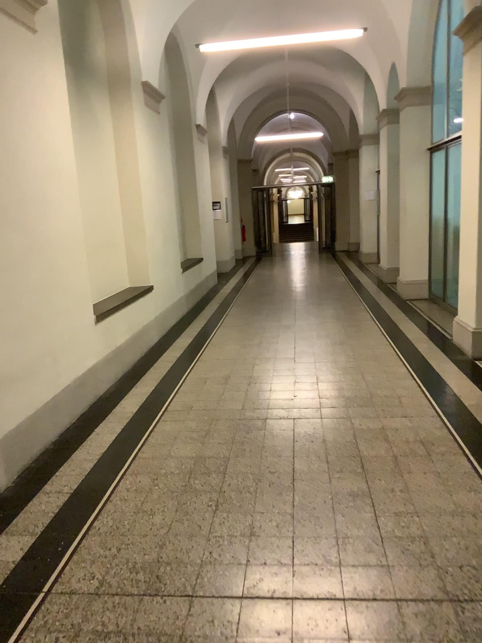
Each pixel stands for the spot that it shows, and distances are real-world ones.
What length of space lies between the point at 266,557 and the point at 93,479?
1.26 meters

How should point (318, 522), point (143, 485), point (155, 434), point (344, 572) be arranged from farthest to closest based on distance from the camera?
1. point (155, 434)
2. point (143, 485)
3. point (318, 522)
4. point (344, 572)

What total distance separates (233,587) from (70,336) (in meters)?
2.53

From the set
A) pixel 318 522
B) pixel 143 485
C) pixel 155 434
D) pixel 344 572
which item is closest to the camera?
pixel 344 572

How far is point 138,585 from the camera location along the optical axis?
2225 millimetres

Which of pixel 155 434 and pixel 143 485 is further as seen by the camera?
pixel 155 434

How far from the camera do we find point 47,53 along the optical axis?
393 cm

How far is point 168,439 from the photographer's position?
3.62 meters

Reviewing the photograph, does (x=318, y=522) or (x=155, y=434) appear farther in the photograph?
(x=155, y=434)

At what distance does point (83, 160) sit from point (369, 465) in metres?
3.44

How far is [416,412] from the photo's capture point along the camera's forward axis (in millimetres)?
3814

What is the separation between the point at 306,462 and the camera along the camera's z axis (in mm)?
3188

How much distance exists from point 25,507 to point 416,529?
2.02 m

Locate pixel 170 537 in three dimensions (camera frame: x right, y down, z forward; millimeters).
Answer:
(-329, 1058, 2529)

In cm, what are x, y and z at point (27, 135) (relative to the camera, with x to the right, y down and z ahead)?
(-141, -119, 354)

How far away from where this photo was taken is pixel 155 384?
4.79 metres

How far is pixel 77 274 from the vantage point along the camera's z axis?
14.2ft

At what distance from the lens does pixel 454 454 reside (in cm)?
315

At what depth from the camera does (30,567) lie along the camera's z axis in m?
2.36

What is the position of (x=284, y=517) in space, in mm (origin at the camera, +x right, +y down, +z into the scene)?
(216, 1004, 2637)

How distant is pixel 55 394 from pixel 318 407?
76.5 inches

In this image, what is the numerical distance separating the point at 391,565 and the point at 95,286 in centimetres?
342
